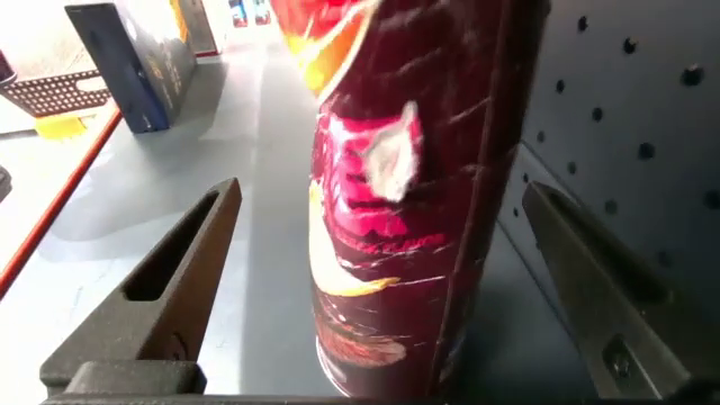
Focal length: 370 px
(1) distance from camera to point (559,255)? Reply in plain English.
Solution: 0.099 metres or so.
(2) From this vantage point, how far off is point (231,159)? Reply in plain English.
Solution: I'd say 0.342 metres.
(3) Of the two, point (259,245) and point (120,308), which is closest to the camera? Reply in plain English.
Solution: Should be point (120,308).
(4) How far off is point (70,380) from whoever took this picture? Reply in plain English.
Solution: It's 0.062 metres away.
